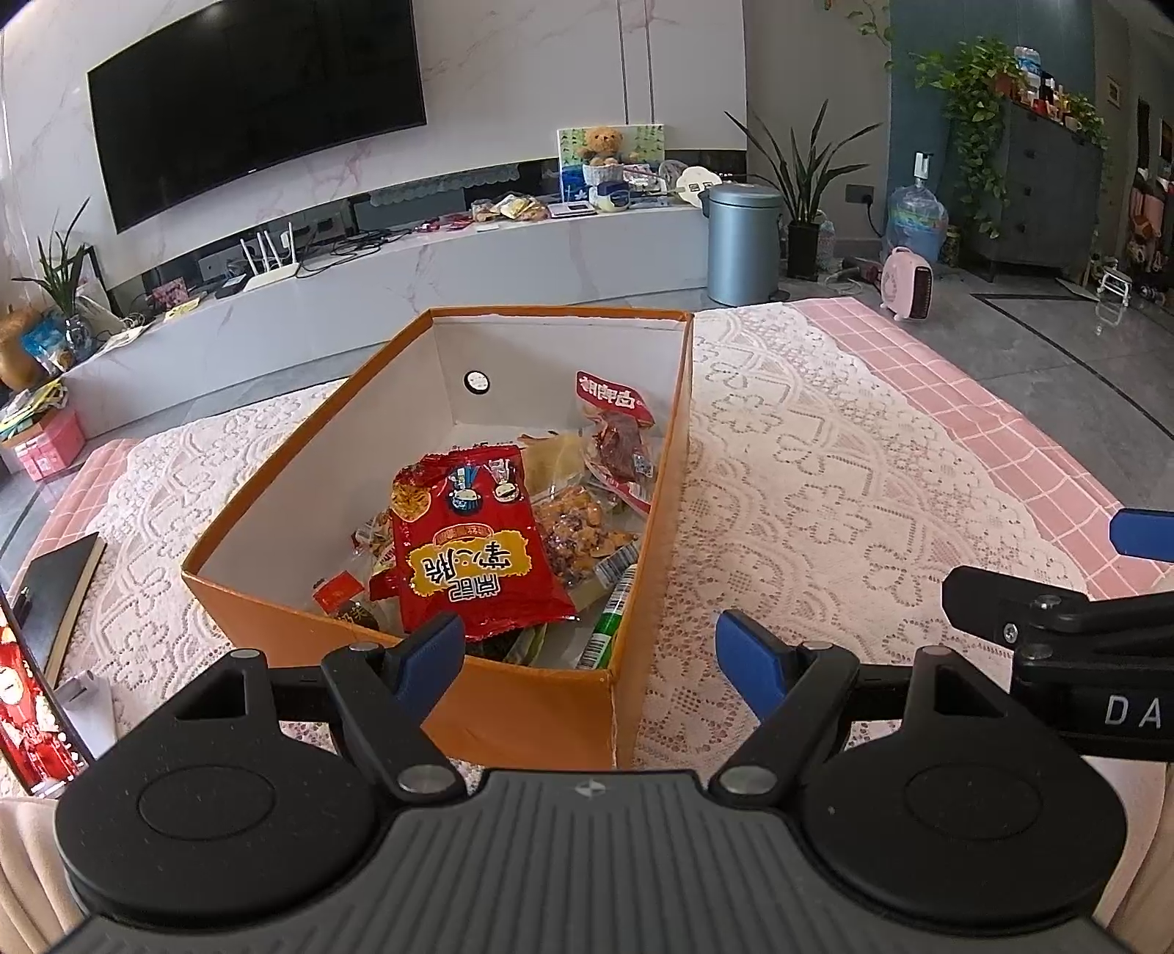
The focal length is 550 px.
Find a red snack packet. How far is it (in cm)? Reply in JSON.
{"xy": [470, 555], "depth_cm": 27.6}
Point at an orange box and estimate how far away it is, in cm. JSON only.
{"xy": [283, 534], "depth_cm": 27.7}
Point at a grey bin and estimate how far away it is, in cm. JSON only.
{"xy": [743, 213], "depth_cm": 148.7}
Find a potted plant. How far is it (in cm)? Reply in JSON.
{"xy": [800, 180], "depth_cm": 169.9}
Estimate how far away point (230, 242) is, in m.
1.488
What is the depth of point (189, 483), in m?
0.459
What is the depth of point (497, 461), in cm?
31.9
